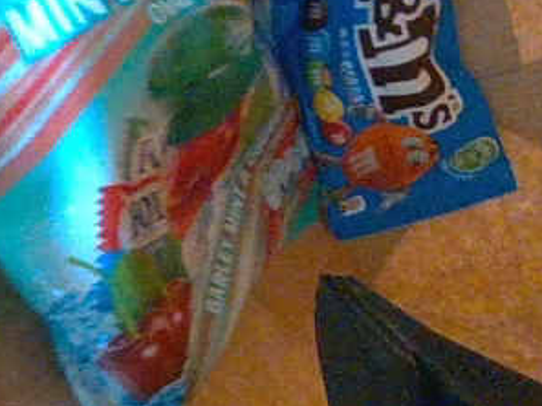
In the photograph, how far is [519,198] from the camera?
0.870ft

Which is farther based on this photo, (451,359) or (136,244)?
(136,244)

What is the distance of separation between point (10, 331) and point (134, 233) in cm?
3.4

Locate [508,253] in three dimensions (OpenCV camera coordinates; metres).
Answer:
(0.086, 0.018, 0.275)

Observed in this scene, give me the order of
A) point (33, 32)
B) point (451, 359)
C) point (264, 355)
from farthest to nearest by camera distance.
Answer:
point (264, 355) > point (33, 32) > point (451, 359)

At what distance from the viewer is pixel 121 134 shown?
14.9cm

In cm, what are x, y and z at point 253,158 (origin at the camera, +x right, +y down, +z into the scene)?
(-0.5, -1.3, 20.9)

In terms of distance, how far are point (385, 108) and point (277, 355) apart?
8.5cm

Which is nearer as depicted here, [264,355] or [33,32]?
[33,32]

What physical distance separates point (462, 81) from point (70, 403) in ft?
0.495

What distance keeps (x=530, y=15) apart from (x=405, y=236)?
9.1cm

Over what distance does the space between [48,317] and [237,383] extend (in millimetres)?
84

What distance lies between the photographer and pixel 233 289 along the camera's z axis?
194mm

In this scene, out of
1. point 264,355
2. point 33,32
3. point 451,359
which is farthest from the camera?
point 264,355

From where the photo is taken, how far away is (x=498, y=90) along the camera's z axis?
245mm

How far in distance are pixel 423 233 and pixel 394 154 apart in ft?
0.147

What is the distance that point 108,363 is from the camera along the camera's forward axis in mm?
151

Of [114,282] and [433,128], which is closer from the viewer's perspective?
[114,282]

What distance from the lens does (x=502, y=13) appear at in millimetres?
231

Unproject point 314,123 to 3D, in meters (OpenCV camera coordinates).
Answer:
(0.013, -0.026, 0.238)

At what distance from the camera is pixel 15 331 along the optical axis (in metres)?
0.149

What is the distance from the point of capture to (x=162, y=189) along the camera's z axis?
0.163m

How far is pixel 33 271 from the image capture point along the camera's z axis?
0.138 m
